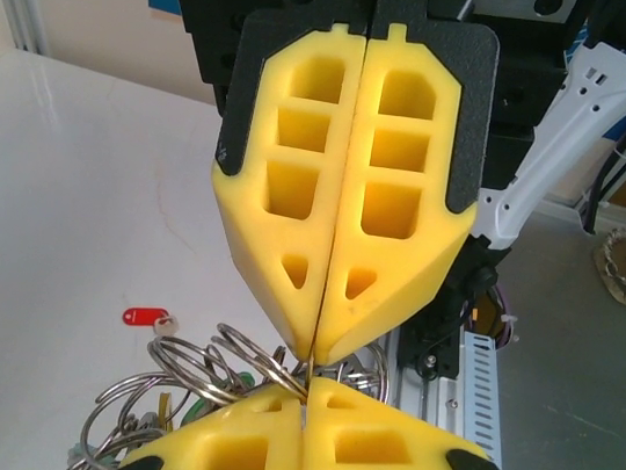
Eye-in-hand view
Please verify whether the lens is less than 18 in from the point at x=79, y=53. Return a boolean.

false

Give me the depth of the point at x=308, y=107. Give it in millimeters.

90 mm

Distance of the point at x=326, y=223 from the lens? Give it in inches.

3.3 in

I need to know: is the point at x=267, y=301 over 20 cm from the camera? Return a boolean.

false

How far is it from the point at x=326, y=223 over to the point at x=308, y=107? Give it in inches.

0.9 in

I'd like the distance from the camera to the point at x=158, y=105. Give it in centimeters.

76.8 cm

